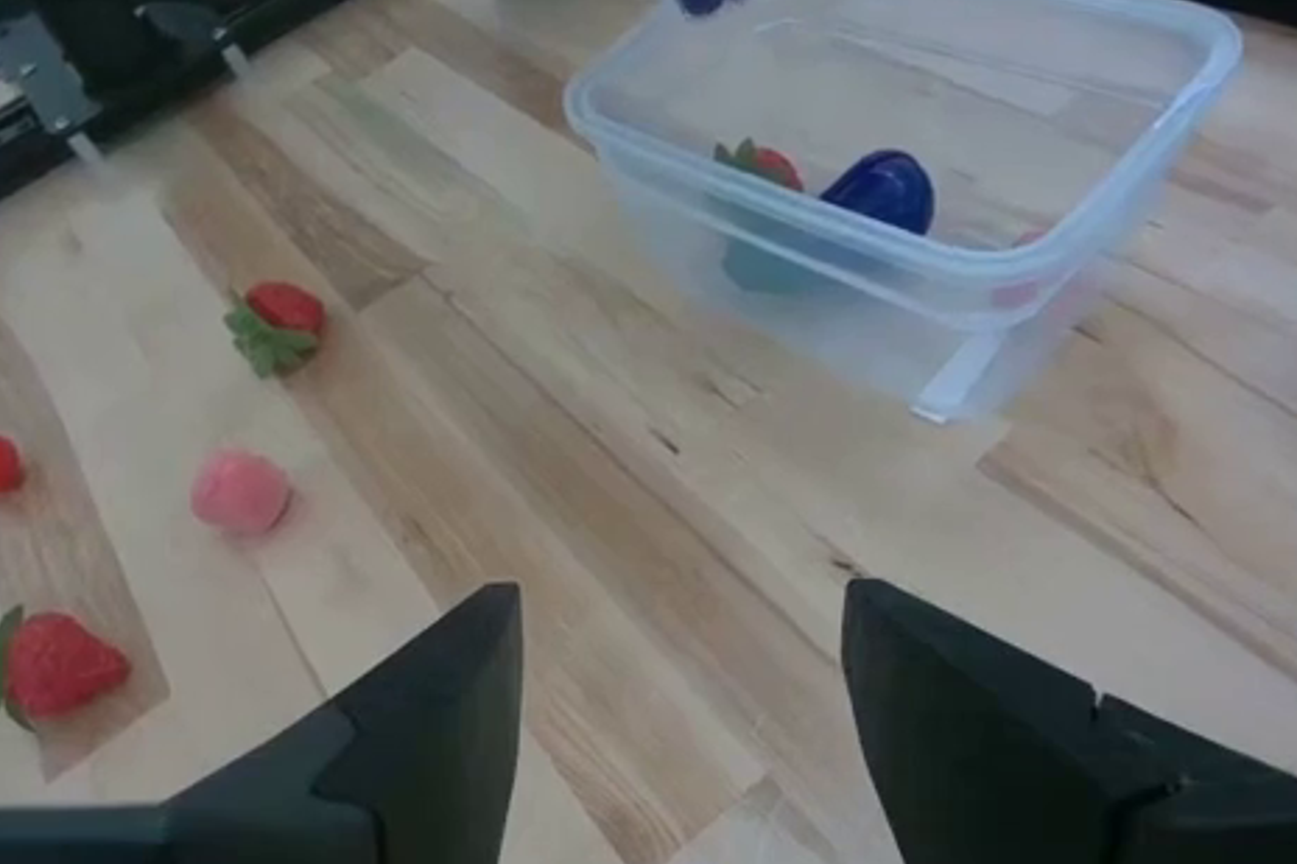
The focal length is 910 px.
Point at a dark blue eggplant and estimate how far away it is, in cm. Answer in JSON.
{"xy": [884, 191], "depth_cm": 30.9}
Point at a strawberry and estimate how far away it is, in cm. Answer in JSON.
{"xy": [46, 664], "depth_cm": 29.2}
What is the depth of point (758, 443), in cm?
30.5
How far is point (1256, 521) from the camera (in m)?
0.249
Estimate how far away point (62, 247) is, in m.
0.495
